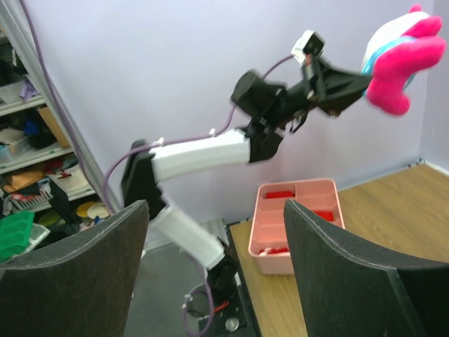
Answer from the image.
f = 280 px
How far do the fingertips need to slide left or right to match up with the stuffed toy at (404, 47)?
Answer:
Right by 9.2 inches
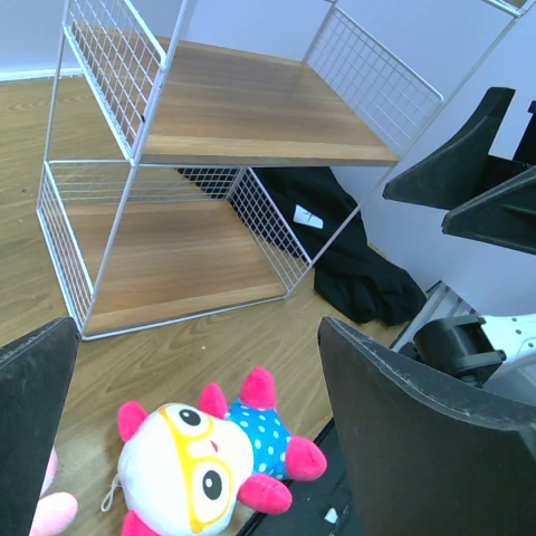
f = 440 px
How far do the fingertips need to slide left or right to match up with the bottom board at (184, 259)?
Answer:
Left by 1.3 inches
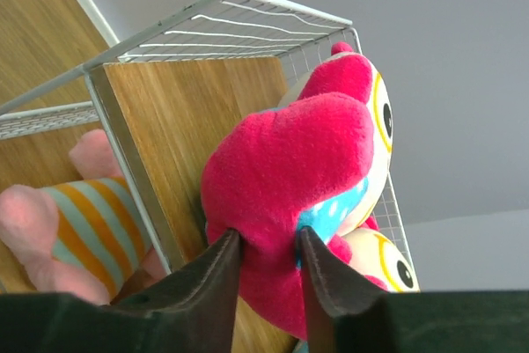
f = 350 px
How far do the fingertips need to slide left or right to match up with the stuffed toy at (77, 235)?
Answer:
Left by 5.1 inches
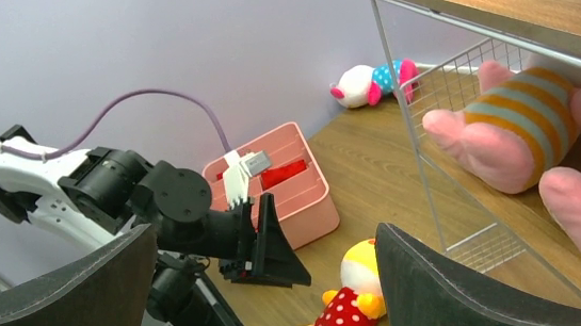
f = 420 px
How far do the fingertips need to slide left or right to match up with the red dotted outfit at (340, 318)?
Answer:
Right by 3.2 inches
